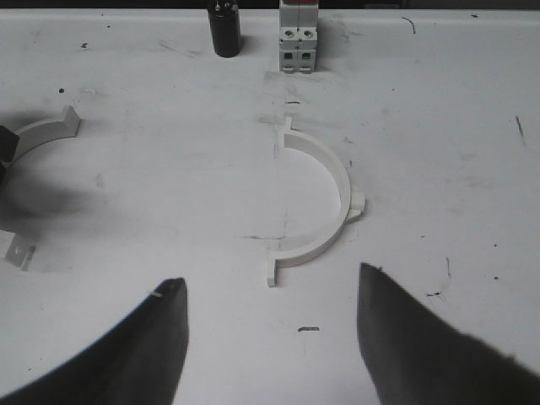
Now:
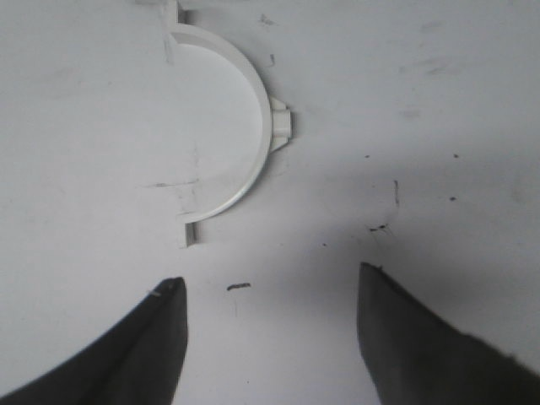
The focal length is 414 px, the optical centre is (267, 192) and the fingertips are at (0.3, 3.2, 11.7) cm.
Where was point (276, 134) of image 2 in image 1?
[352, 207]
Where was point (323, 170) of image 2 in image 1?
[387, 242]
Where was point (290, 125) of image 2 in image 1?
[364, 202]
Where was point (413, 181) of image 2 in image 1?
[461, 260]
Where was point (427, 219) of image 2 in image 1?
[476, 292]
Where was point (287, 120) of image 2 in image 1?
[363, 197]
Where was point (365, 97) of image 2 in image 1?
[420, 195]
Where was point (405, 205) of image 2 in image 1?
[456, 278]
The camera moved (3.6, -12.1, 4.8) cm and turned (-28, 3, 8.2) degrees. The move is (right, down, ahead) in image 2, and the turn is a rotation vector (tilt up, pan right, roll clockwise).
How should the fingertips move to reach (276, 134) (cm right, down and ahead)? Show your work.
Same point in image 1: (352, 207)
Lens distortion: small
Corrected for the turn = (352, 207) rotated by (28, -3, -8.2) degrees = (324, -20)
Disparity in y = -20 - 134 = -154 px
Pixels from centre = -20 - 192 = -212 px
Depth = (focal length * move down - pixels from centre * move ahead) / disparity = (414 * (-12.1) - (-212) * 4.8) / (-154) = (-5009.4 - (-1017.6)) / (-154) = -3991.8 / (-154) = 25.9 cm
Right of the camera = (x - centre x) * depth / focal length = (276 - 267) * 25.9 / 414 = 0.6 cm
Down from the camera = (y - centre y) * depth / focal length = (134 - 192) * 25.9 / 414 = -3.6 cm
From the fingertips = (right, down, depth) - fingertips = (0.6, -3.6, 25.9) - (0.3, 3.2, 11.7) = (0.3, -6.8, 14.2) cm
Between the fingers? no
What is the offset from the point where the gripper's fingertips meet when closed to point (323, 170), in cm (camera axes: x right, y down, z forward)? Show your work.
Same point in image 1: (387, 242)
Lens distortion: small
Corrected for the turn = (387, 242) rotated by (28, -3, -8.2) degrees = (362, 16)
Disparity in y = 16 - 170 = -154 px
Pixels from centre = 16 - 192 = -176 px
Depth = (focal length * move down - pixels from centre * move ahead) / disparity = (414 * (-12.1) - (-176) * 4.8) / (-154) = (-5009.4 - (-844.8)) / (-154) = -4164.6 / (-154) = 27.0 cm
Right of the camera = (x - centre x) * depth / focal length = (323 - 267) * 27.0 / 414 = 3.7 cm
Down from the camera = (y - centre y) * depth / focal length = (170 - 192) * 27.0 / 414 = -1.4 cm
From the fingertips = (right, down, depth) - fingertips = (3.7, -1.4, 27.0) - (0.3, 3.2, 11.7) = (3.4, -4.6, 15.3) cm
Between the fingers? no
